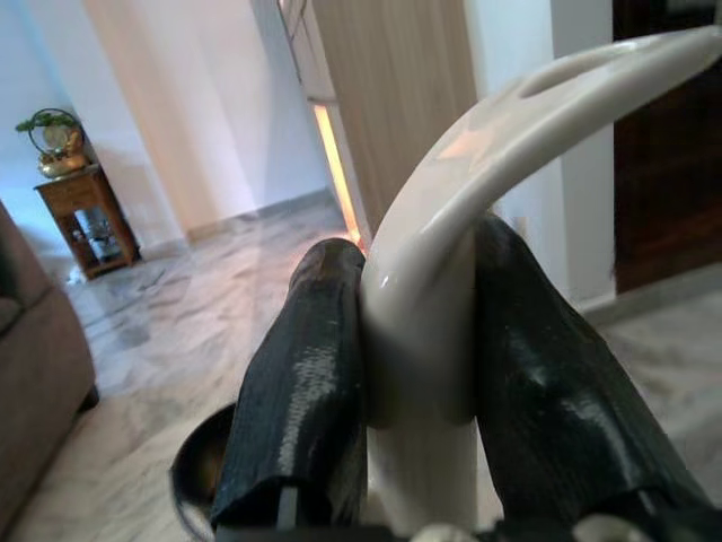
Please report the distance between the lens and the surface at column 399, row 377. A rough figure will do.

7 centimeters.

The surface at column 447, row 367 is how far from the camera? A rough figure will do.

7 centimeters from the camera.

In three-dimensional space, how far apart are the surface at column 460, row 419 and the surface at column 694, row 506? A rough figure will do.

Looks like 5 centimeters.

What distance is the surface at column 460, row 419 from the camera at? A rough figure will do.

8 centimeters, roughly.

How far back from the lens is the surface at column 451, row 404? A rough figure will do.

The depth is 7 centimeters.

